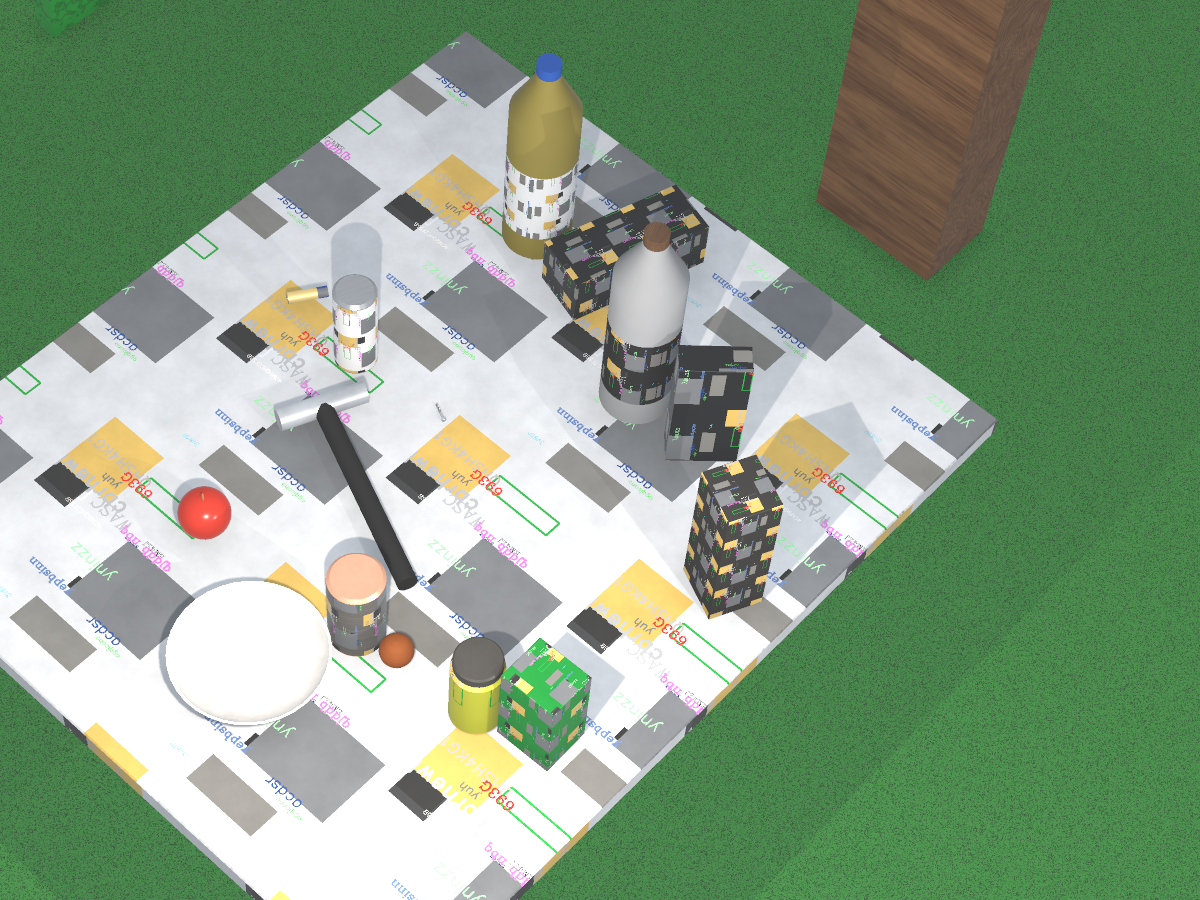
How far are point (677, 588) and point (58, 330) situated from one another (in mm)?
1645

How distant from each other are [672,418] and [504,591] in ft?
0.918

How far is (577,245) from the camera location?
10.334 ft

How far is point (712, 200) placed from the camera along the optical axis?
14.750ft

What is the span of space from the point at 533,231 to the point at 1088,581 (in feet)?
4.440

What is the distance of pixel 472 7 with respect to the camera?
4711 millimetres

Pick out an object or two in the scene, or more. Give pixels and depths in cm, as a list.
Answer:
- jar (475, 685): 275.6 cm

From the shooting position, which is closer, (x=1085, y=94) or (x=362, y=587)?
(x=362, y=587)

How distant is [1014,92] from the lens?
13.650 ft

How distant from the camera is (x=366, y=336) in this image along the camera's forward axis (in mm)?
3049

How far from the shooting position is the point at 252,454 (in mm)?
3035

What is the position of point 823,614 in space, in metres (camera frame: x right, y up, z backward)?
(0.349, -0.257, -4.044)

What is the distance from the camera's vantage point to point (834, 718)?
394.3 cm

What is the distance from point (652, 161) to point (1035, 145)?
0.691 metres

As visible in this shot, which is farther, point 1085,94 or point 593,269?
point 1085,94

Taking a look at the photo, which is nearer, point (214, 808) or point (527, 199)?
point (214, 808)

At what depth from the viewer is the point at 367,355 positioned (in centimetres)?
308.2

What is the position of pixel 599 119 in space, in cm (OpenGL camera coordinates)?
(-0.1, 58.5, -458.2)
